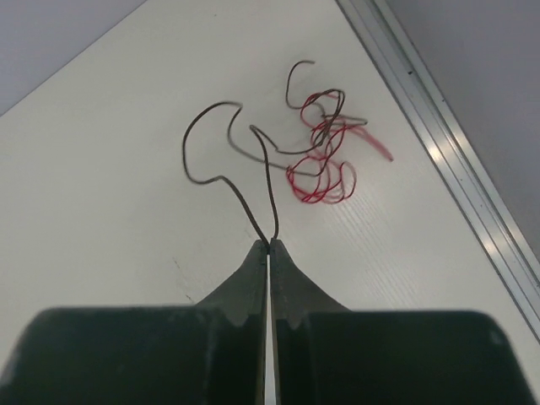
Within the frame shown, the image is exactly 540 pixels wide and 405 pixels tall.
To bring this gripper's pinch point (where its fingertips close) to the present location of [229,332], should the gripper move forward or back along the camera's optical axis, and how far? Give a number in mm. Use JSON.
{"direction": "back", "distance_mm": 109}

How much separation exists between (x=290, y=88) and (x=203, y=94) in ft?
0.294

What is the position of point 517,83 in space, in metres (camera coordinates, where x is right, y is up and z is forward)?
(0.176, 0.088, 0.233)

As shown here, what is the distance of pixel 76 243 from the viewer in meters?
0.375

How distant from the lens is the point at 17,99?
359 mm

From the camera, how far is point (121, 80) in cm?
34.6

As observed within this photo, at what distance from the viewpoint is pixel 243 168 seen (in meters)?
0.344

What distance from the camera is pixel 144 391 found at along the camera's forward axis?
28 mm

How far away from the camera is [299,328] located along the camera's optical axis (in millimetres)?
41

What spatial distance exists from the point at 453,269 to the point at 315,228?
14.6 cm

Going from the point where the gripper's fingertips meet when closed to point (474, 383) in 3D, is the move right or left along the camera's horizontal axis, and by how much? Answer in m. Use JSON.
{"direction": "right", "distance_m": 0.019}

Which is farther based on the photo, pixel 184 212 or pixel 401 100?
pixel 184 212

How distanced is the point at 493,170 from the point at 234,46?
0.912 feet

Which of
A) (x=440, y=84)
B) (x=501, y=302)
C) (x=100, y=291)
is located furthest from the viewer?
(x=100, y=291)

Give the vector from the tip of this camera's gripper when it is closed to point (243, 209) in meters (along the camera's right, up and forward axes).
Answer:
(-0.028, 0.015, 0.200)

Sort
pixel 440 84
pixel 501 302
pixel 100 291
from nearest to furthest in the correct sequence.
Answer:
1. pixel 440 84
2. pixel 501 302
3. pixel 100 291

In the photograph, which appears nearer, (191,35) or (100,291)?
(191,35)

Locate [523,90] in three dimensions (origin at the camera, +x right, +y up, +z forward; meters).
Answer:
(0.179, 0.083, 0.232)

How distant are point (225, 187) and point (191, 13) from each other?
0.590ft

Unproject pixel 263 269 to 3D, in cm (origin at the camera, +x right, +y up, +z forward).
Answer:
(-0.2, -2.0, 10.6)

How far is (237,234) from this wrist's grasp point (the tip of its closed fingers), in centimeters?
20.7

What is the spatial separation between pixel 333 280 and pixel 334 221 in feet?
0.207

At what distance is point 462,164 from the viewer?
31.8cm

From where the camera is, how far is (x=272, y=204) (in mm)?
344

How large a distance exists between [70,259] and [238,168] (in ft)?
0.740

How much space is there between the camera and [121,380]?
0.029 meters

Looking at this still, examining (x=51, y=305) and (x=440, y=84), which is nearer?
(x=440, y=84)
